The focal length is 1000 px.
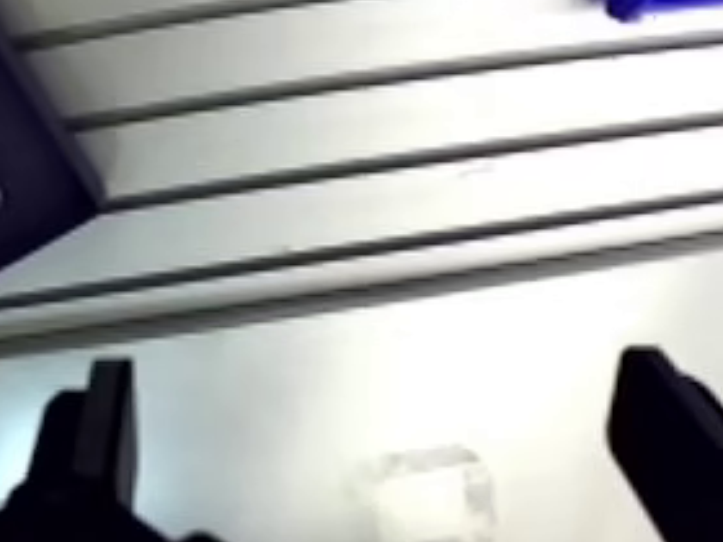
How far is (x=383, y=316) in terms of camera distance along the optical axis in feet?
1.908

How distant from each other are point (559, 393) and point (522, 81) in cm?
20.0

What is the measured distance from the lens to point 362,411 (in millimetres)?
606

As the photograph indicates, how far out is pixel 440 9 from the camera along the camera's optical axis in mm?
523

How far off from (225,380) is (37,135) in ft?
0.599

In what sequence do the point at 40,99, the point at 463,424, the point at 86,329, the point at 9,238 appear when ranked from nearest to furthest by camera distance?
the point at 40,99
the point at 9,238
the point at 86,329
the point at 463,424

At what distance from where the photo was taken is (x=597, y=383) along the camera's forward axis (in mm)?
621

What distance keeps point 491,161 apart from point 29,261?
27.2cm

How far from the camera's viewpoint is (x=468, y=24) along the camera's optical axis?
528 millimetres

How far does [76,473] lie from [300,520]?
1.723ft

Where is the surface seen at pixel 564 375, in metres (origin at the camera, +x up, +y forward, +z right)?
(-0.065, 0.615, 0.128)

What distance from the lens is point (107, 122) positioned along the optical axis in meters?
0.529

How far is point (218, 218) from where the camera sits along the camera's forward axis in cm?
55.5

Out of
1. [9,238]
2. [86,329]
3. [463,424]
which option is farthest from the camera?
[463,424]

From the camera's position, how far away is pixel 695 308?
60.9 centimetres

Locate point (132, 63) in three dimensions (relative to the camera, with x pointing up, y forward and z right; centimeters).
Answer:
(11.2, 51.3, -12.1)

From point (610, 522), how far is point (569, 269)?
0.202 metres

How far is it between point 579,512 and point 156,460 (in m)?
0.290

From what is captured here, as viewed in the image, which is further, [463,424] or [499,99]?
[463,424]

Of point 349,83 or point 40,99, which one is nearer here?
point 40,99

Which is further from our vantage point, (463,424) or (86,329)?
(463,424)

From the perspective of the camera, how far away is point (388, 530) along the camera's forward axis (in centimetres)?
64.6

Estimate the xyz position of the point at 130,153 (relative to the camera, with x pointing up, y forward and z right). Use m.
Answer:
(0.065, 0.533, -0.126)
